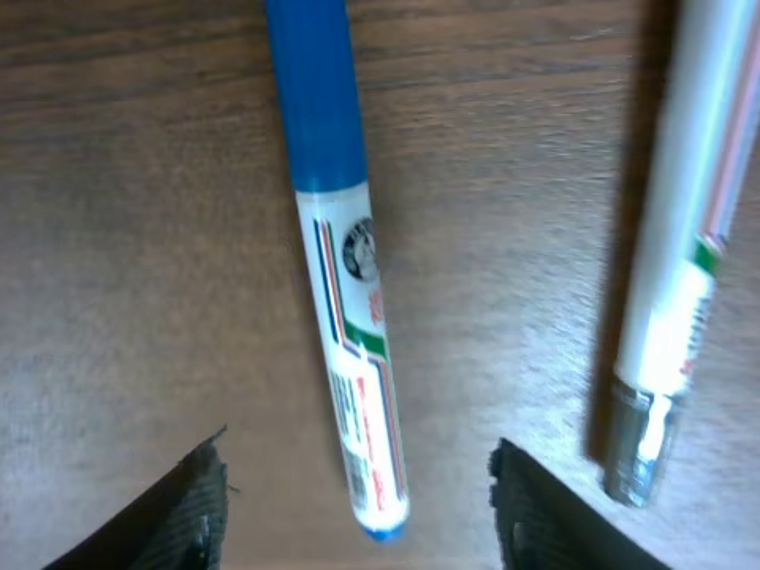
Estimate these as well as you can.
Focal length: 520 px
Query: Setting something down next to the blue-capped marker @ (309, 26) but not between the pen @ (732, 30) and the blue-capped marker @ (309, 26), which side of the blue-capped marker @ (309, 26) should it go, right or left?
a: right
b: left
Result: b
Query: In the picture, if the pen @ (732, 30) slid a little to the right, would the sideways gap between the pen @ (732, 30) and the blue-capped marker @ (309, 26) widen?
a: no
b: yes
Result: b
